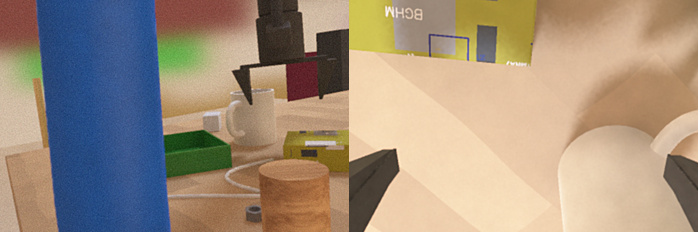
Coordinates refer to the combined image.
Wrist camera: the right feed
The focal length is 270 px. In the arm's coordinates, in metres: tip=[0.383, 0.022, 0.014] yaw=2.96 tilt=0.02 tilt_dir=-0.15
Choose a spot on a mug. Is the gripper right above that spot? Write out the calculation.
Mug: at (631, 179)
Going straight down, the gripper lands at: (534, 90)
Offset right in the picture ≈ 0.044 m
Offset up in the picture ≈ -0.022 m
Picture right, in the arm's axes = (cos(yaw), sin(yaw)) = (cos(2.96), sin(2.96)) = (-0.984, 0.181)
Picture up, in the arm's axes = (-sin(yaw), cos(yaw)) = (-0.181, -0.984)
Move = offset right × picture right + offset up × picture up = 0.044 × (-0.984, 0.181) + (-0.022) × (-0.181, -0.984) = (-0.039, 0.030) m
Target = tip + move = (0.383, 0.022) + (-0.039, 0.030) = (0.344, 0.052) m
Distance to move = √((-0.039)² + 0.030²) = 0.049 m
Lined up (within 0.02 m)? 0.049 ≥ 0.02, so no
